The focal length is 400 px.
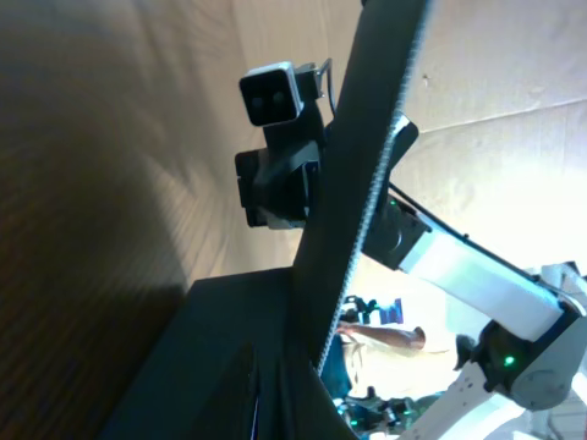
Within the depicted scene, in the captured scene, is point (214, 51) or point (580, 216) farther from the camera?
point (580, 216)

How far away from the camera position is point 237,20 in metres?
0.81

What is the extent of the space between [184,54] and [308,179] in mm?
221

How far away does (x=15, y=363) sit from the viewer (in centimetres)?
13.8

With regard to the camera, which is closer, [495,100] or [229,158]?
[229,158]

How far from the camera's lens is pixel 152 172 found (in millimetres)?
282

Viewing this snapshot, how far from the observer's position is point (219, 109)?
52.6 centimetres

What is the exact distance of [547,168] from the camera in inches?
37.01

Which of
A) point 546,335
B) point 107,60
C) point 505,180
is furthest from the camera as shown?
point 505,180

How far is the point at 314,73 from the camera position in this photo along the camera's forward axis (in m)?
0.31

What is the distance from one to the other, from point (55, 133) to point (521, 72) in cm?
92.9

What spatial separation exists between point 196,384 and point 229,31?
0.67 meters

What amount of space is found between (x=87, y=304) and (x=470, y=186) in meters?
0.94

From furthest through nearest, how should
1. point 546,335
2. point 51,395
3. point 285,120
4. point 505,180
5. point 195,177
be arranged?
point 505,180 → point 546,335 → point 195,177 → point 285,120 → point 51,395

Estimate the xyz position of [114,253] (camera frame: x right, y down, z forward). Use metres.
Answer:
(-0.100, 0.019, 0.215)

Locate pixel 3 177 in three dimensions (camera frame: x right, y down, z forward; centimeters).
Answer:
(-11.2, -1.6, 14.6)

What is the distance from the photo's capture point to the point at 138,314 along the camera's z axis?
9.09 inches

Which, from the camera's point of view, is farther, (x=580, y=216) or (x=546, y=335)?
(x=580, y=216)

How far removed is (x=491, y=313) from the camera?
17.04 inches

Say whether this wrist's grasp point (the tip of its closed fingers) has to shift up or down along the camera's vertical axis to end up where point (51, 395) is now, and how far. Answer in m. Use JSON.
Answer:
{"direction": "down", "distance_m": 0.036}

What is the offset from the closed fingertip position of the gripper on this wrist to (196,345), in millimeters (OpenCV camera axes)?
(-49, 37, 126)

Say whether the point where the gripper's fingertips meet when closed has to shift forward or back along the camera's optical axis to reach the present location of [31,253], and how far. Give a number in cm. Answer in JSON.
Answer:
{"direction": "forward", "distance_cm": 5.9}

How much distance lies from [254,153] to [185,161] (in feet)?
0.24

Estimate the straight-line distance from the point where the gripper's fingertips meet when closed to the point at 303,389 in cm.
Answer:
2.9

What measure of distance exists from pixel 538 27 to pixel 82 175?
93.0 centimetres

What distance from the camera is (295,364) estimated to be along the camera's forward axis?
78mm

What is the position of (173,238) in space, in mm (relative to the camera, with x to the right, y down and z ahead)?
(-93, 15, 300)
